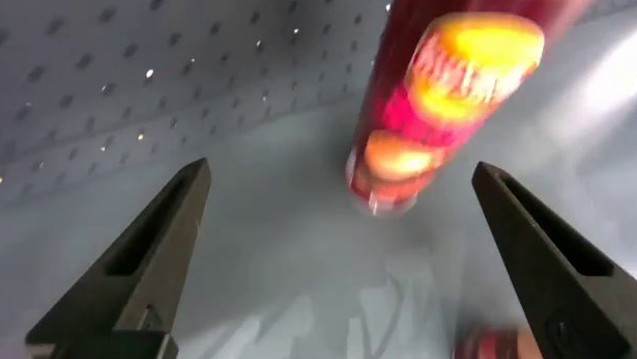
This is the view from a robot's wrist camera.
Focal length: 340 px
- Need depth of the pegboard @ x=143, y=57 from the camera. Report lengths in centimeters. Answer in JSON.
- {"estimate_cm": 22.3}
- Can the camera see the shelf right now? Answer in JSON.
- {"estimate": true}
